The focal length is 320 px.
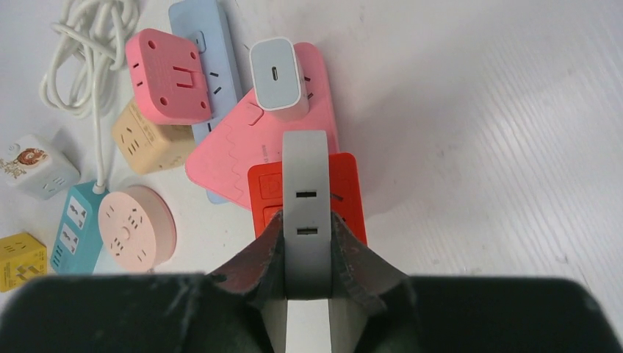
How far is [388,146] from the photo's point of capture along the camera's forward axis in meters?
0.248

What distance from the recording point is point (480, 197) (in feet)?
0.747

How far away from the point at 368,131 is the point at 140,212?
0.266m

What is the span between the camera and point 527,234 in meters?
0.220

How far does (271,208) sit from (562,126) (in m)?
0.198

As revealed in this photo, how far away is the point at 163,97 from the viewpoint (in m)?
0.226

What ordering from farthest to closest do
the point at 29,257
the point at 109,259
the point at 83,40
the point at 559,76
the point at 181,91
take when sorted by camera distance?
the point at 29,257, the point at 109,259, the point at 83,40, the point at 181,91, the point at 559,76

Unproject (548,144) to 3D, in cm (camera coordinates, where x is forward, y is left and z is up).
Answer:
(20.5, -16.2, 2.1)

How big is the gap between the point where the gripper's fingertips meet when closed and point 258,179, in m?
0.058

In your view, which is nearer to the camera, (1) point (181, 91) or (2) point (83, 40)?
(1) point (181, 91)

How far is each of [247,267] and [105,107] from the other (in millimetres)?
398

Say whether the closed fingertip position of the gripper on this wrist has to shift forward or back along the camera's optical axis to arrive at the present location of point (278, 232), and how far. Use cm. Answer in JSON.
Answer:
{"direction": "back", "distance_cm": 3.8}

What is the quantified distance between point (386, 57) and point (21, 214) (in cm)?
63.2

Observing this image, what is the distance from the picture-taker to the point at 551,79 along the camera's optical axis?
0.648ft

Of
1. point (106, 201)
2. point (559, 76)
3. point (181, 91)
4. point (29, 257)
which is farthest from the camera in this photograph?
point (29, 257)

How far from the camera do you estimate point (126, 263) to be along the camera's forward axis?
14.76 inches

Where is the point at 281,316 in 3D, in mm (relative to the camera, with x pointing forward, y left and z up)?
(113, 10, -51)

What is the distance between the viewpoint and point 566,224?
0.687 feet

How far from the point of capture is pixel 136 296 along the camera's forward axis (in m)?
0.030

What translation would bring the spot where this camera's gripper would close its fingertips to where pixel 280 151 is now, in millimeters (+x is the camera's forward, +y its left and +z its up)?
(78, 19, 35)

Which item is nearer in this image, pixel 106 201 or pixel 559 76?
pixel 559 76

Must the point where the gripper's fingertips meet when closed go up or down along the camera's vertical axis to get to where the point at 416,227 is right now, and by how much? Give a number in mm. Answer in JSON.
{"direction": "down", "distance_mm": 24}

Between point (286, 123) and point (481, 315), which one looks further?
point (286, 123)

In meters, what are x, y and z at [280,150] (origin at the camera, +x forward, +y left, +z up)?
(0.227, 0.020, 0.019)

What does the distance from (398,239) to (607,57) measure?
0.180m

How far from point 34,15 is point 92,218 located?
27.9cm

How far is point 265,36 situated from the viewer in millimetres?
274
